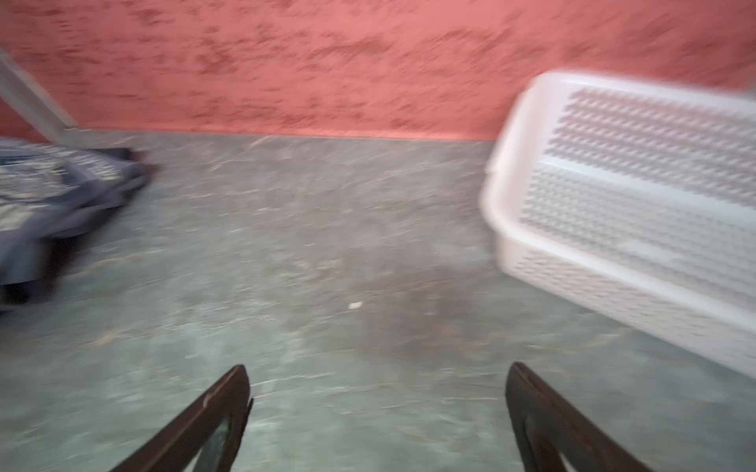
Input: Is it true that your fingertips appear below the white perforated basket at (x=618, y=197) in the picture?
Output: Yes
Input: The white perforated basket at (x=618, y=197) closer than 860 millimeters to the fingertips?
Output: Yes
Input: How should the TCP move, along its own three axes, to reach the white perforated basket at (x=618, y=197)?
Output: Right 313 millimeters / down 28 millimeters / forward 250 millimeters
